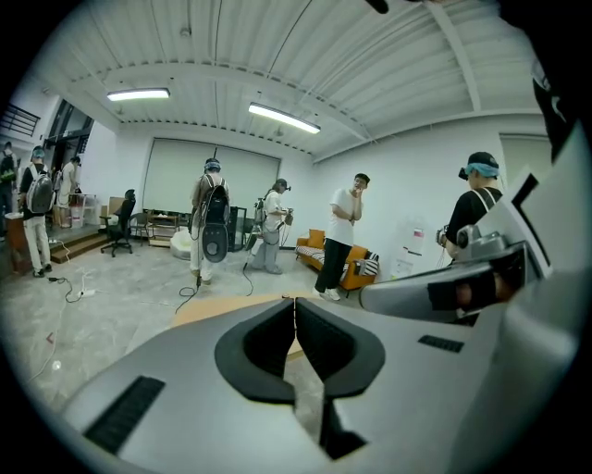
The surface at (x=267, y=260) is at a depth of 226 centimeters.
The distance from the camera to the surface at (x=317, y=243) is 312 centimeters.
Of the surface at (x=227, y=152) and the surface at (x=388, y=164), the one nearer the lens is the surface at (x=388, y=164).
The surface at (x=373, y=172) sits 220 centimeters from the camera.
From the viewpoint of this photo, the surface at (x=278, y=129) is 219 centimeters away.
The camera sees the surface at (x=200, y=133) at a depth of 245 centimeters.
